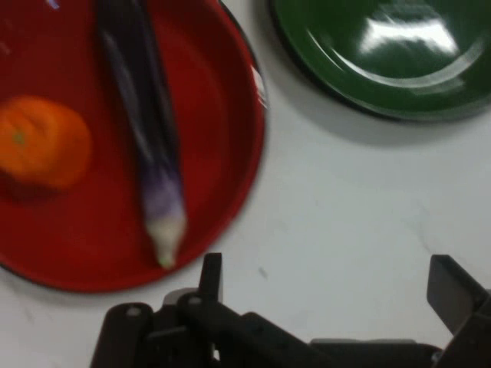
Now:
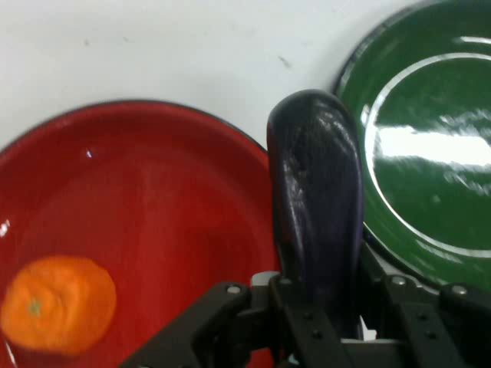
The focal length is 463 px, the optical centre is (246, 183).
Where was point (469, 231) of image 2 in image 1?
[406, 65]
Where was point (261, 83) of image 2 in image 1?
out of view
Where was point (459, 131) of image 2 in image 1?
out of view
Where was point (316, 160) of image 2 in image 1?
out of view
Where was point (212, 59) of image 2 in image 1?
out of view
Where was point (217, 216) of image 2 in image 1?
[179, 65]
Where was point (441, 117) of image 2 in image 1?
out of view
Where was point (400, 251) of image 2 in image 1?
[342, 84]
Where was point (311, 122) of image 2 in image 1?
out of view
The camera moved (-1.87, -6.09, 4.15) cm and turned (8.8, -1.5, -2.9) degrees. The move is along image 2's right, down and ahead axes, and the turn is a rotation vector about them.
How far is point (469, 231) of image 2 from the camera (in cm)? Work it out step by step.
In image 1: (406, 65)
Lens distortion: small
Without the rotation = (406, 65) rotated by (-8.8, 1.5, 2.9) degrees = (419, 146)
Shift in y = 146 - 231 = -85 px
Pixels from centre = 146 - 183 = -37 px
Depth = (focal length · move down - pixels from centre · move ahead) / shift = (463 · (-6.09) - (-37) · 4.15) / (-85) = (-2819.67 - (-153.55)) / (-85) = -2666.12 / (-85) = 31.4 cm
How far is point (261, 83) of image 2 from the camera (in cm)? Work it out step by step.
In image 1: out of view, so can't triangulate
Depth ≈ 34.9 cm
